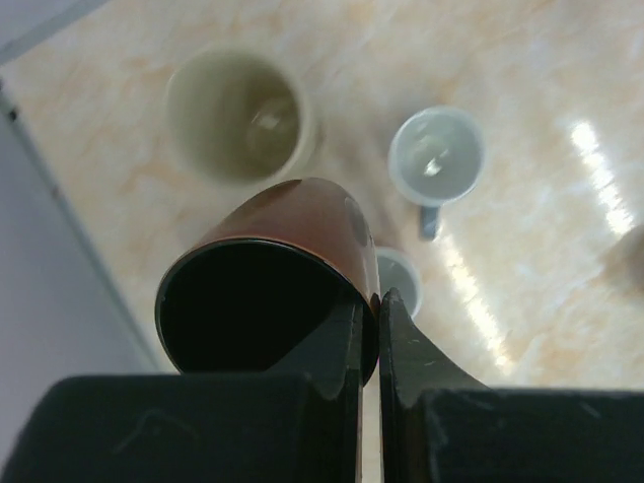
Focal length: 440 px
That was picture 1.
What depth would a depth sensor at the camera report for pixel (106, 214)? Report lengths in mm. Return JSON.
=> {"result_mm": 452}
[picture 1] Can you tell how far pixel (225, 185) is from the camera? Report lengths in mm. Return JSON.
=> {"result_mm": 284}
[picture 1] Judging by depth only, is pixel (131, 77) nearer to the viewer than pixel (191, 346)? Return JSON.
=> {"result": false}
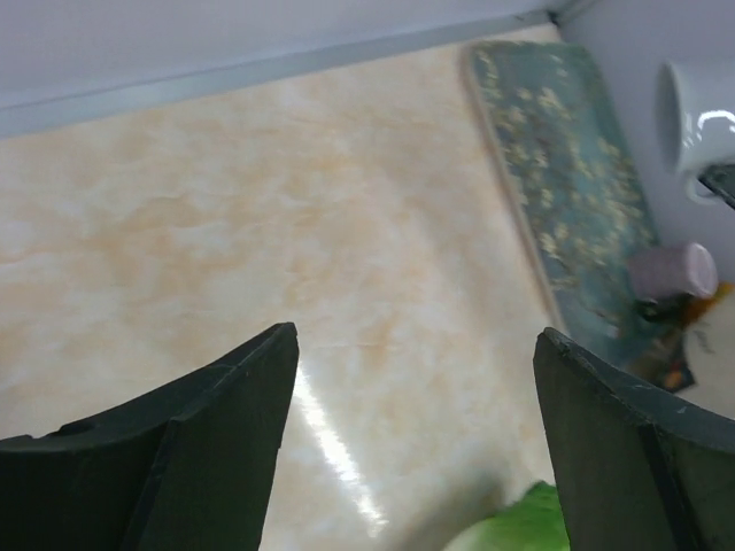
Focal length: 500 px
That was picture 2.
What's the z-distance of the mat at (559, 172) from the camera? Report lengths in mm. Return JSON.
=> {"result_mm": 646}
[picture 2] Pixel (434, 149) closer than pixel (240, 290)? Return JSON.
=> {"result": false}
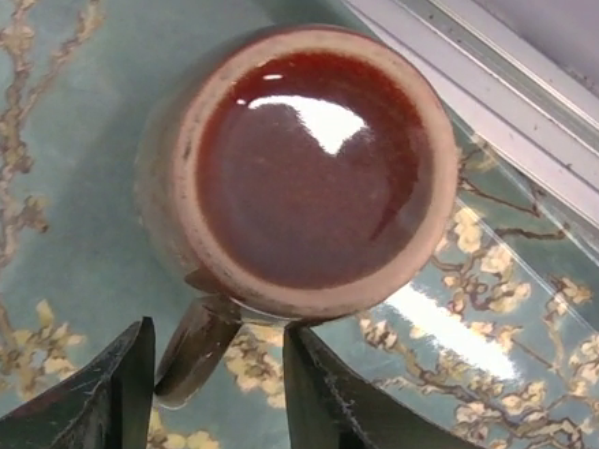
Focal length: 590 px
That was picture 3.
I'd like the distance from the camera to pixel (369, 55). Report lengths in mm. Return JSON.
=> {"result_mm": 99}
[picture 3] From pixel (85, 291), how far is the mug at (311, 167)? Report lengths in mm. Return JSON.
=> {"result_mm": 95}
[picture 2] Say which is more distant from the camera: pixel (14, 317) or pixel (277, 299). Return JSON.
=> {"result": "pixel (277, 299)"}
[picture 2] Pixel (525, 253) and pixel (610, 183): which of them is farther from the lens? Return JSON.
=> {"result": "pixel (610, 183)"}
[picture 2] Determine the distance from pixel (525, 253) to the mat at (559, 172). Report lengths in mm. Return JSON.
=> {"result_mm": 146}
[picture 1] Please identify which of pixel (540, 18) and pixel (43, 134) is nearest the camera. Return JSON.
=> {"result": "pixel (540, 18)"}
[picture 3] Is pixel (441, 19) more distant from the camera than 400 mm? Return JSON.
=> {"result": false}
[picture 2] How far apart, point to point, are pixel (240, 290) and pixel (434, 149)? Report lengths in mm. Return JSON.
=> {"result_mm": 268}
